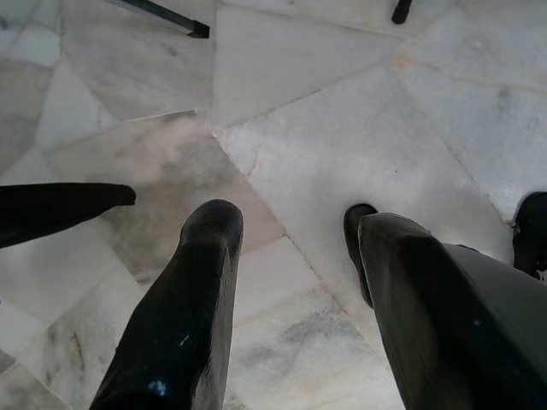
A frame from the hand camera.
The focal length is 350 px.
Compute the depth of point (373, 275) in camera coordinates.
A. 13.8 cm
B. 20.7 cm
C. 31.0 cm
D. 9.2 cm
D
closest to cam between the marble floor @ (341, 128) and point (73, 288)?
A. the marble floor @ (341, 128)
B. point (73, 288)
A
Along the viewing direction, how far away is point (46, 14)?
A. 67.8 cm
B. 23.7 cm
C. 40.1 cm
A
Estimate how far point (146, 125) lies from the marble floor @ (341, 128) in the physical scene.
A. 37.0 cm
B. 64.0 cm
A
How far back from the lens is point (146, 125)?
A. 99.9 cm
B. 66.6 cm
B
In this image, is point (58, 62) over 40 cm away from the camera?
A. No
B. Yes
B
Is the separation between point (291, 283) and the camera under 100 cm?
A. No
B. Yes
B
